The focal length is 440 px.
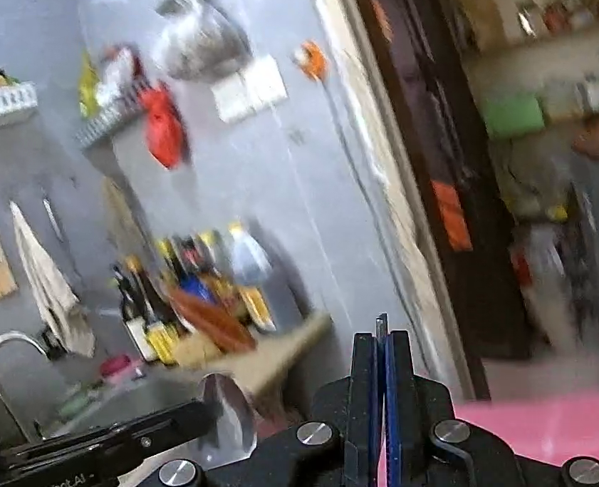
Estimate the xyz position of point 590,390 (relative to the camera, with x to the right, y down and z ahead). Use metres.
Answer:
(1.017, 0.541, 1.252)

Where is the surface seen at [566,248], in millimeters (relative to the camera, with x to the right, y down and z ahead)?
(1025, 24, 1473)

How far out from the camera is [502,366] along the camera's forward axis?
1624 mm

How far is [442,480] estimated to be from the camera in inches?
2.72

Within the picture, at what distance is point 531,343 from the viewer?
161.4 cm

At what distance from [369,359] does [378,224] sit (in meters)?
0.724

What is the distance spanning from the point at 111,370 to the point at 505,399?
134.2cm

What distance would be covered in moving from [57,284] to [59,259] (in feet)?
0.412

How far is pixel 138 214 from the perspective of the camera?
3.909ft

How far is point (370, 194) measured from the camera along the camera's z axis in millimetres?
802

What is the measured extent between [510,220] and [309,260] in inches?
43.86

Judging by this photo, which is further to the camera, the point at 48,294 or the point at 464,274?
the point at 464,274

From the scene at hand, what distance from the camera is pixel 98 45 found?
1082 millimetres

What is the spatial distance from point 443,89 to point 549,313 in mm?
958

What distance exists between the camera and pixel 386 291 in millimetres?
860

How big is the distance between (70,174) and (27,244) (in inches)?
9.62

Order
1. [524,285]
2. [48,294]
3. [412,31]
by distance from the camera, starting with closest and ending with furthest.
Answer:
[48,294]
[412,31]
[524,285]

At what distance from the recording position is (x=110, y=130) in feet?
3.470

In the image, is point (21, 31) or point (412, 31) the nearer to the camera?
point (21, 31)

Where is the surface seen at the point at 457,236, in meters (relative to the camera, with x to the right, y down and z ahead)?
(0.576, -0.025, 1.536)

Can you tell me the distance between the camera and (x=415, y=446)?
0.252 ft

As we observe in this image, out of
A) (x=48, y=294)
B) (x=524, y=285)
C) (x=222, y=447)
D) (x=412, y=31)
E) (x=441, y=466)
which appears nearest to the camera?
(x=441, y=466)
